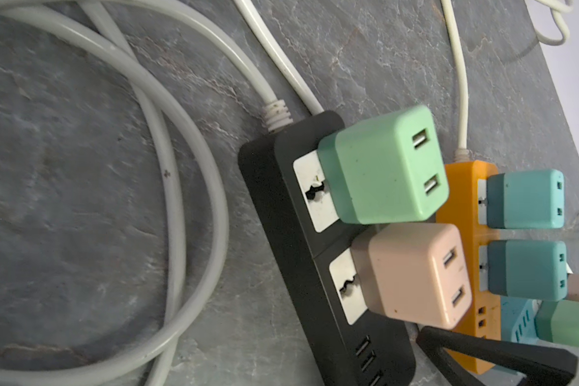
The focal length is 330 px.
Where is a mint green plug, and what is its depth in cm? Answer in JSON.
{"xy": [379, 159], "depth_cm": 13.2}
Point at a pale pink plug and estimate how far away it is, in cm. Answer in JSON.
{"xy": [409, 259], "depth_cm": 14.5}
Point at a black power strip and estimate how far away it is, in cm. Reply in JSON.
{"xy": [363, 354], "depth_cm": 17.7}
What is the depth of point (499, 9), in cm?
37.3
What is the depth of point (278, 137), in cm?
14.6
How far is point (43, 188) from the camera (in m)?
0.12
